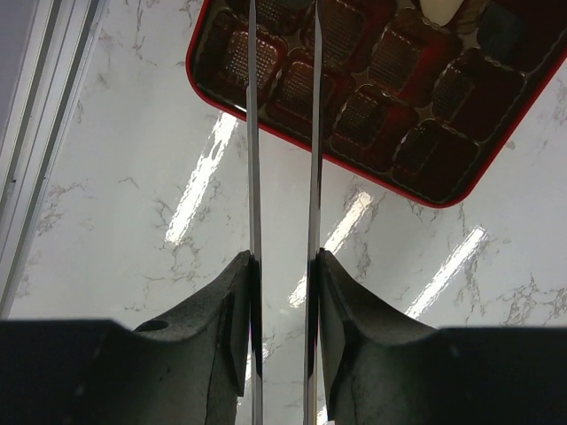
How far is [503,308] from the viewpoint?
0.316 meters

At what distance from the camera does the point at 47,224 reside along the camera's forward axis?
0.921 ft

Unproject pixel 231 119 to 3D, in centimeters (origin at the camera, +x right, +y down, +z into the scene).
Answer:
(-4.1, -6.8, 25.0)

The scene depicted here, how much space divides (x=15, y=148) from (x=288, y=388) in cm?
32.1

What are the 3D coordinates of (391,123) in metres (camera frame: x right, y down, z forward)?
(0.071, -0.062, 0.240)

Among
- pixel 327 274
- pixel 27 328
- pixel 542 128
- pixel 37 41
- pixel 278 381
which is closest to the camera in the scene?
pixel 27 328

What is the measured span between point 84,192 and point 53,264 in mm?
77

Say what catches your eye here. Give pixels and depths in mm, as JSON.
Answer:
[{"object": "metal frame rail", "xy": [35, 133], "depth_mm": 256}]

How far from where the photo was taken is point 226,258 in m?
0.294

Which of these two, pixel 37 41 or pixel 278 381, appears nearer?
pixel 37 41

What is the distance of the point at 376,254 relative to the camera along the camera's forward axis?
0.293 metres

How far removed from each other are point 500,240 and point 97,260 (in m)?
0.341

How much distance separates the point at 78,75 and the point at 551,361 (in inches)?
11.42

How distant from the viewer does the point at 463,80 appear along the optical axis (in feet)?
0.773

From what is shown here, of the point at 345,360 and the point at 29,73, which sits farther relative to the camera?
the point at 29,73

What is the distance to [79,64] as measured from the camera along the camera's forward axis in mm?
236

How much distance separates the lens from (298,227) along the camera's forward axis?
283 millimetres

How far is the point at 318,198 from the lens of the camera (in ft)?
0.876
